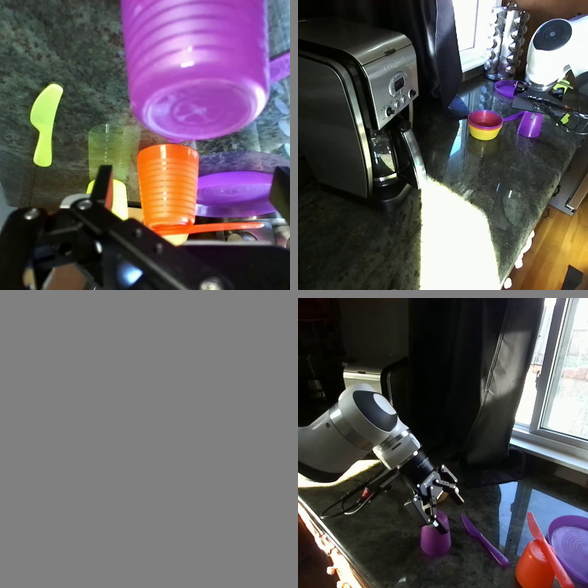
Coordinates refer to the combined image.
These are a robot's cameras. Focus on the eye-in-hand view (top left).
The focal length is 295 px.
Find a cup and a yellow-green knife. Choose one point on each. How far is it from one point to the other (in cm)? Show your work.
Cup: at (194, 60), depth ≈ 10.3 cm
Yellow-green knife: at (43, 125), depth ≈ 30.3 cm
Difference across the image ≈ 11.6 cm
Depth difference = 30.3 - 10.3 = 20.0 cm
Straight-line distance = √(difference across the image² + depth difference²) = √(11.6² + 20.0²) = 23.1 cm
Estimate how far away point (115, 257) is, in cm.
9.4
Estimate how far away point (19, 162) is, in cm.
39.8
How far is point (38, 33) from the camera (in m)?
0.196
